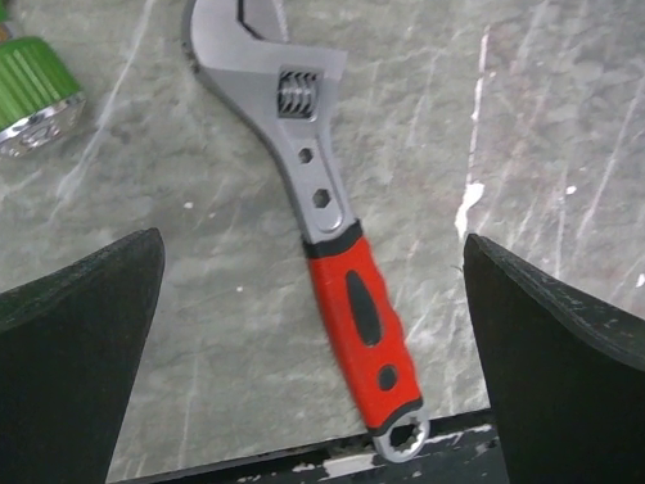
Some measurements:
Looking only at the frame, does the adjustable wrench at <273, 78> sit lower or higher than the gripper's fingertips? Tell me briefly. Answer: In the frame, the adjustable wrench at <273, 78> appears higher than the gripper's fingertips.
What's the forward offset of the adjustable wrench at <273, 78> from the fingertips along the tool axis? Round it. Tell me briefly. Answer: 4 in along the approach axis.
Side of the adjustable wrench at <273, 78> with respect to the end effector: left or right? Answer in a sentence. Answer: Pretty sure it's left.
